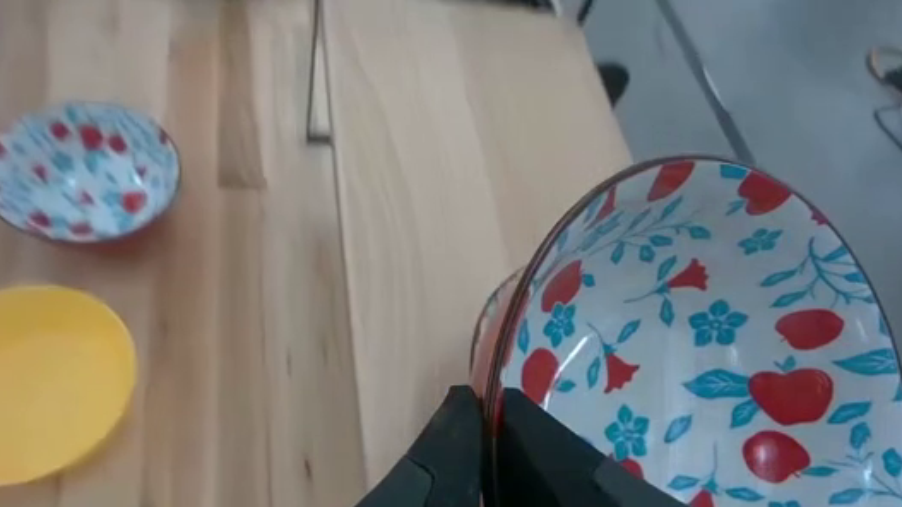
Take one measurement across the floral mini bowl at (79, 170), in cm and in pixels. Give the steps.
Physical size ≈ 10.0 cm
Opposite edges: (78, 103), (78, 242)
Size in pixels = 242 − 103 = 139 px
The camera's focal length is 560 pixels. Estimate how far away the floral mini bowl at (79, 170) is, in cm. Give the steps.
Depth = focal length × physical size / size in pixels = 560 × 10.0 / 139 = 40.3 cm
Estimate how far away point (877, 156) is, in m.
2.237
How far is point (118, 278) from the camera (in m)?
0.399
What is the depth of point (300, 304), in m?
0.425
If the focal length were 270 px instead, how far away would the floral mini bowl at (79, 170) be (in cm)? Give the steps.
Depth = focal length × physical size / size in pixels = 270 × 10.0 / 139 = 19.4 cm
